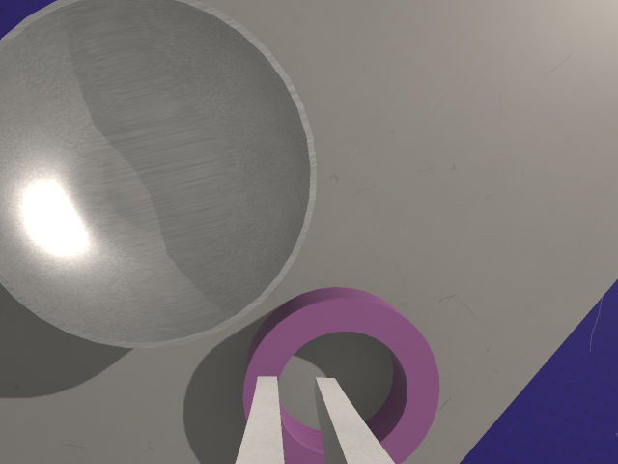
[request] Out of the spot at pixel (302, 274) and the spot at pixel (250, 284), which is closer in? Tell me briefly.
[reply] The spot at pixel (250, 284), I think.
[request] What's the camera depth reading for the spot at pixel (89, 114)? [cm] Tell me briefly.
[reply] 22.1 centimetres, roughly.
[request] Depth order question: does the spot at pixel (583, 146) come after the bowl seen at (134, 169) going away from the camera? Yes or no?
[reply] yes
